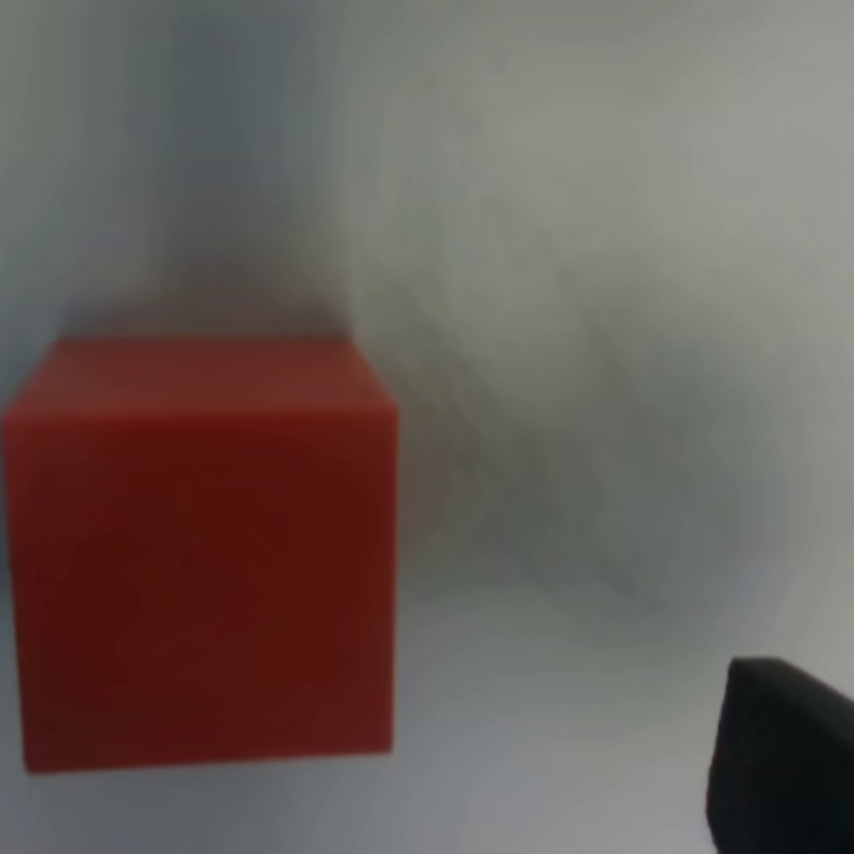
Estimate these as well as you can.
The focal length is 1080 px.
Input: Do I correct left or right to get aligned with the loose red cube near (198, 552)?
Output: Left
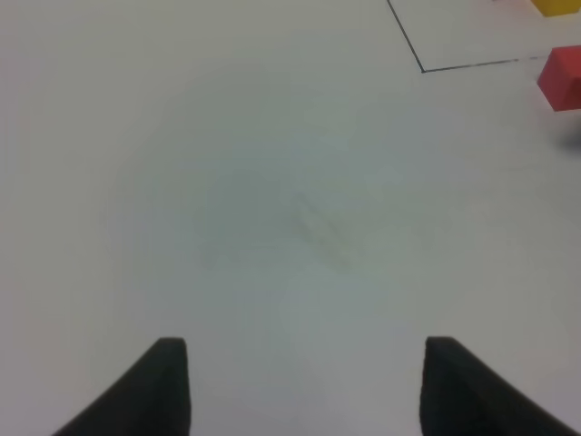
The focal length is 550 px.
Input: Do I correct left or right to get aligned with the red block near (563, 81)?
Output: Right
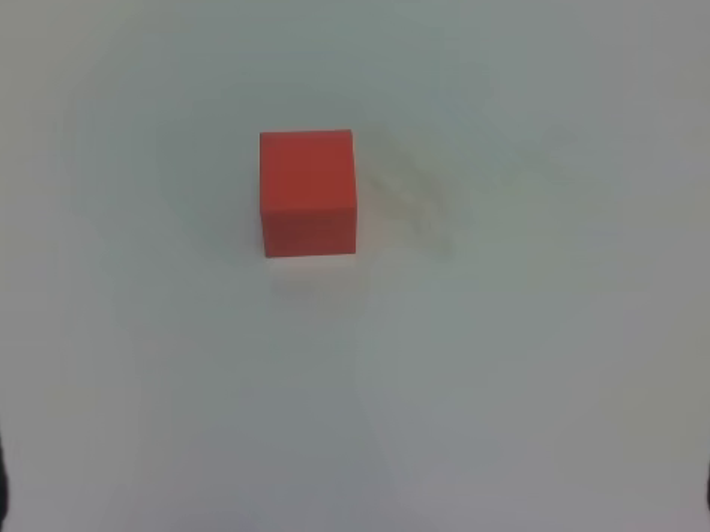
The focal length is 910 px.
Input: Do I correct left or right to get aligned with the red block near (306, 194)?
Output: Left
